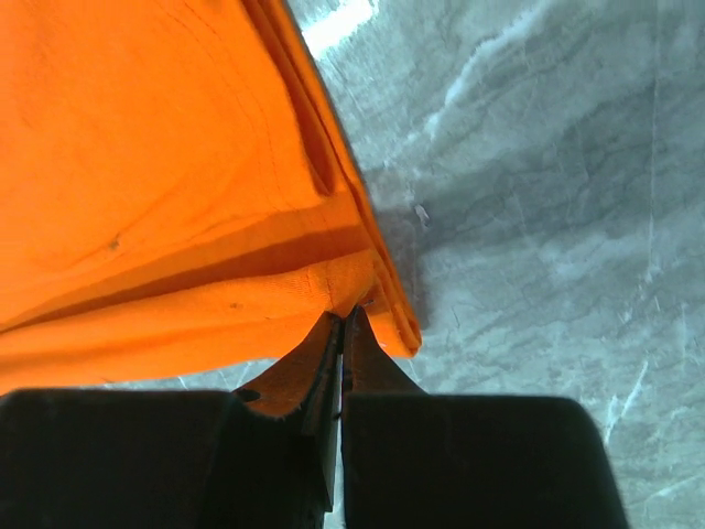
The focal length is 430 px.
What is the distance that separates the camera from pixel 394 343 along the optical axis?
0.572 ft

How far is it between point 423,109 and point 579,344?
10.5cm

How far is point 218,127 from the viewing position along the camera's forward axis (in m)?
0.15

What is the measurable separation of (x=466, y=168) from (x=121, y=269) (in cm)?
16.2

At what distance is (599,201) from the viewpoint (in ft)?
0.43

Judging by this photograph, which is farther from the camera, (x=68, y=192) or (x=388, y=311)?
(x=68, y=192)

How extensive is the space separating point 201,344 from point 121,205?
0.248ft

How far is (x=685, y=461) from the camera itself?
0.594 ft

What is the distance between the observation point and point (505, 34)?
0.11m

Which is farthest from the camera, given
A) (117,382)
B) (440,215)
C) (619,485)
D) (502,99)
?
(117,382)

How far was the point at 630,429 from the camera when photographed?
7.07 inches

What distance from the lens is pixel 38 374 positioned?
0.27 m

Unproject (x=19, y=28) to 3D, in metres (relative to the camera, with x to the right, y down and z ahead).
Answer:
(-0.115, -0.079, 0.145)

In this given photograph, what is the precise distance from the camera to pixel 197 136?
0.503ft

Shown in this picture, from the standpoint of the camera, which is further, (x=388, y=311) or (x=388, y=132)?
(x=388, y=311)

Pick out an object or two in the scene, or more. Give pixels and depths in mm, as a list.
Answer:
- orange cloth (165, 165): 164 mm

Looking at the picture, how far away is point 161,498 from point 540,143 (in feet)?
0.42

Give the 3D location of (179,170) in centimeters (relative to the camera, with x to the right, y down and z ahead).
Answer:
(-6.9, -3.5, 16.4)
